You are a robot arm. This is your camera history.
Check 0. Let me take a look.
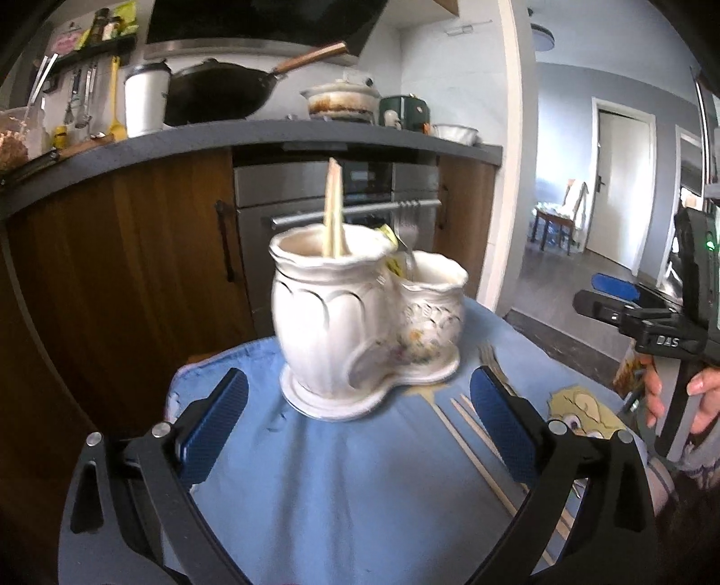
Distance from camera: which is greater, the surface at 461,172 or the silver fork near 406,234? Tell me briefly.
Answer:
The surface at 461,172 is farther.
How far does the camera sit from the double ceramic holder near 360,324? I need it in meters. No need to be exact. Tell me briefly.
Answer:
Depth: 0.18 m.
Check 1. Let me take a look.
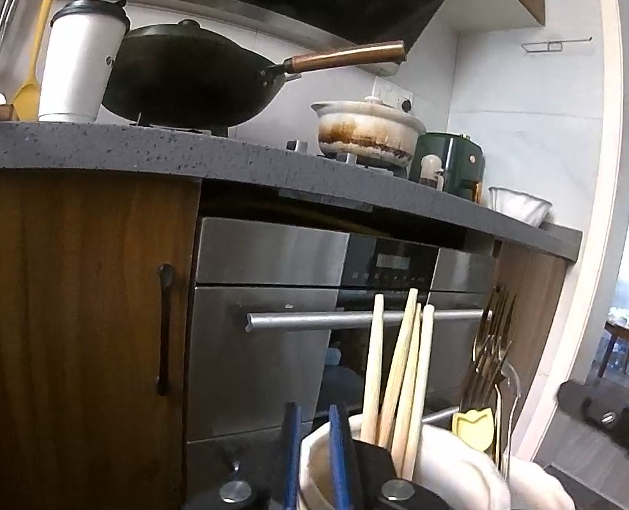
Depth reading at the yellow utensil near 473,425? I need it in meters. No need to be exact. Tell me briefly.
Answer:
I'd say 0.19 m.
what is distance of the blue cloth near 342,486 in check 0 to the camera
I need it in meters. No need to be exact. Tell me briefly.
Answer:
Approximately 0.17 m.
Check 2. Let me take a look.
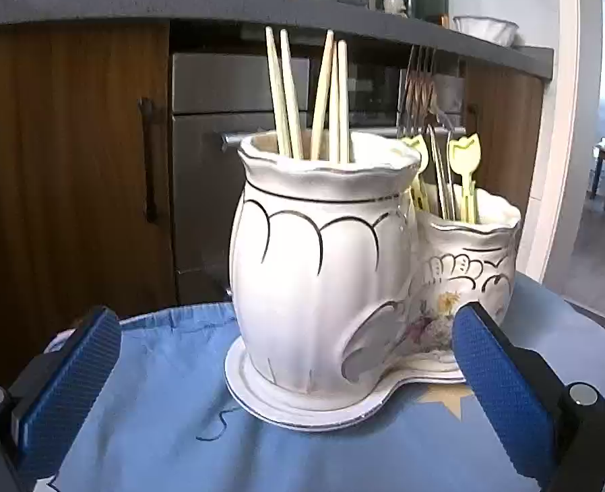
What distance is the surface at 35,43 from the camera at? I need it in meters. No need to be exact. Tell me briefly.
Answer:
Maybe 0.34 m.
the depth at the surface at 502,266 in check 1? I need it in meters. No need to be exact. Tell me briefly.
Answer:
0.76 m or so.
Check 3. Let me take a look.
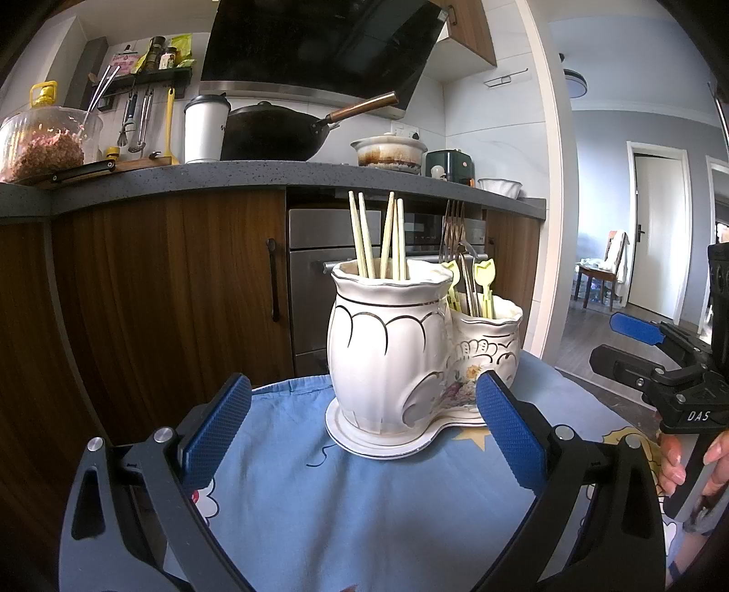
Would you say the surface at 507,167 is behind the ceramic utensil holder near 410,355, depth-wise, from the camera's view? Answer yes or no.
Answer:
Yes.
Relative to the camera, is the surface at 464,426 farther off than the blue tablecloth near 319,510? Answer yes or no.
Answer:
Yes.
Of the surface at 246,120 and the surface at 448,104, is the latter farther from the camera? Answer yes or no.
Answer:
Yes.
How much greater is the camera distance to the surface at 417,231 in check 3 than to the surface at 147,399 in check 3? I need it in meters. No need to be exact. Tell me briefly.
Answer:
My estimate is 0.24 m.
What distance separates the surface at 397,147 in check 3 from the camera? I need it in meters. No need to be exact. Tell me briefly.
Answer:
The surface at 397,147 in check 3 sits about 0.79 m away.
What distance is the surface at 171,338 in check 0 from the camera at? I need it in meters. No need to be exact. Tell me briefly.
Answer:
Approximately 0.44 m.
